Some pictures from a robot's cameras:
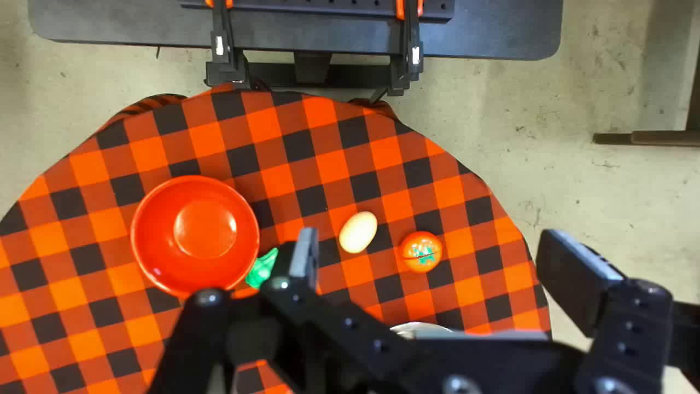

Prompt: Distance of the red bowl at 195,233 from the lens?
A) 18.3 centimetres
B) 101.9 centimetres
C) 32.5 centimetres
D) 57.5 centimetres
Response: D

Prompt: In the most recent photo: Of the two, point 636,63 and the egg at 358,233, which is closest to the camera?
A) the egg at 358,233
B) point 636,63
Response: A

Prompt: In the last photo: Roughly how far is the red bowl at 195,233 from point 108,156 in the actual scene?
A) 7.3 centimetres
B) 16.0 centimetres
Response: B

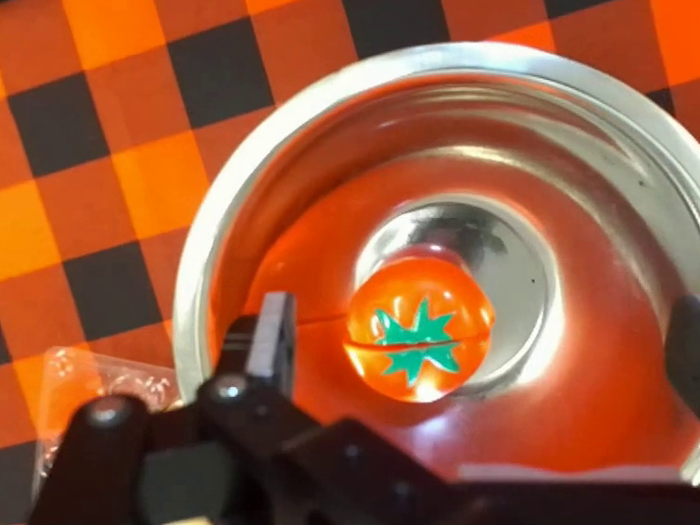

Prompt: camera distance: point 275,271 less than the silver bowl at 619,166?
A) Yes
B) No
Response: B

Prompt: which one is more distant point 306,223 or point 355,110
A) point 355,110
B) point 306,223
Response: B

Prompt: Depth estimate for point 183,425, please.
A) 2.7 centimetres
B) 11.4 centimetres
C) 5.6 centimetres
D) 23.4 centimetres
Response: B

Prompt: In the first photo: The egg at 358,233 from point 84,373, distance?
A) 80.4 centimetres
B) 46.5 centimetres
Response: B

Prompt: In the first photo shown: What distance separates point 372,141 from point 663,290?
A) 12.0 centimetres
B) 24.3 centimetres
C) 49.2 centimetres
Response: C

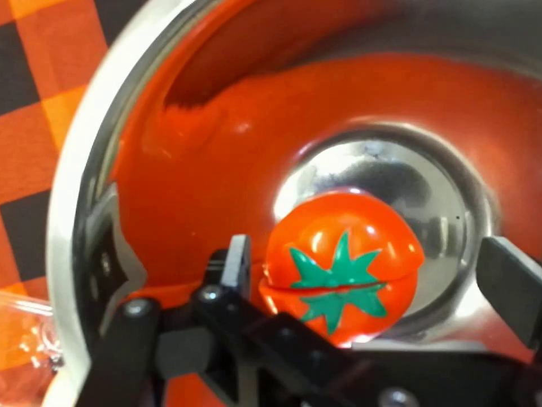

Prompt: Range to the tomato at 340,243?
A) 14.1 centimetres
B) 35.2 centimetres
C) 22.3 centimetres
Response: A

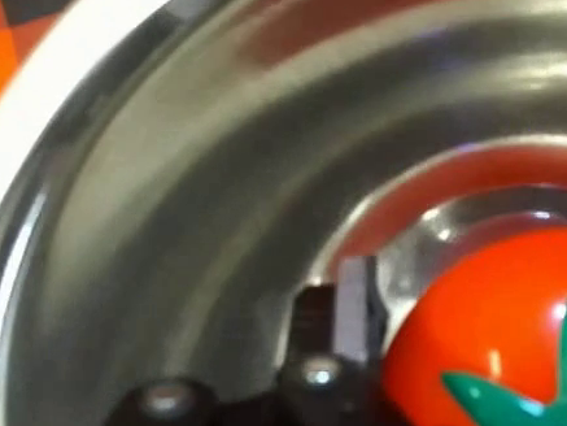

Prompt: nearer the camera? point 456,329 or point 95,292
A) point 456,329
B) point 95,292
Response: A

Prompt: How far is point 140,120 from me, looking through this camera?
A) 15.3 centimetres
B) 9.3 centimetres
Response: A

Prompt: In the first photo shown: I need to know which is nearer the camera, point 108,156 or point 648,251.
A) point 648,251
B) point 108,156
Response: B

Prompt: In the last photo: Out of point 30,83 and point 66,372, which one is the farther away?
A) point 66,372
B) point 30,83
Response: A

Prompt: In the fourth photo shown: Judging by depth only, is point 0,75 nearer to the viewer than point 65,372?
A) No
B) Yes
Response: A

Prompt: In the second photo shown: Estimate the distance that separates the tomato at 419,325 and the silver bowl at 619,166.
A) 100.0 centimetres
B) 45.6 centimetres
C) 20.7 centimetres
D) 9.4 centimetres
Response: D

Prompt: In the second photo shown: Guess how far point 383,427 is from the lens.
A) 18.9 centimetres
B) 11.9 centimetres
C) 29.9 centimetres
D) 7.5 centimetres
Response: C

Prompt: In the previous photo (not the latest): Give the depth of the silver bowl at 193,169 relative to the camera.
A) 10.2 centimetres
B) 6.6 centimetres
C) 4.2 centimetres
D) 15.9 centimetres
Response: D

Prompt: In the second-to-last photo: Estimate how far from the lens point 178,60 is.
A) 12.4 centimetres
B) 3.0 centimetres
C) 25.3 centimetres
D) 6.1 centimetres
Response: A

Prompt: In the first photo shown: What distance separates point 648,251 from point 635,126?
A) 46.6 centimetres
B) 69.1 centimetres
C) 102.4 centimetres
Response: A

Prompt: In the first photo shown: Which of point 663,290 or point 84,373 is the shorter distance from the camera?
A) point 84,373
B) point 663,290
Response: B

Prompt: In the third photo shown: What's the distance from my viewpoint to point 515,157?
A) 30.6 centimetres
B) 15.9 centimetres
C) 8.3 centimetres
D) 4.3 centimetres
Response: B

